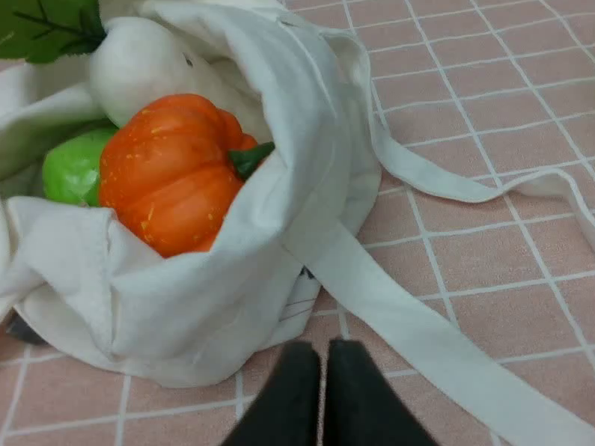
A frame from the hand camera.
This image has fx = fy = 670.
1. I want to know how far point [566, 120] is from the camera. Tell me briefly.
That's 16in.
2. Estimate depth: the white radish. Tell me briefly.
12in, roughly.
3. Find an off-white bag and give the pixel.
[246, 266]
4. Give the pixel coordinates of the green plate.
I'd need a view that shows the green plate, and this one doesn't.
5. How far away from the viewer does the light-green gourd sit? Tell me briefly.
That's 12in.
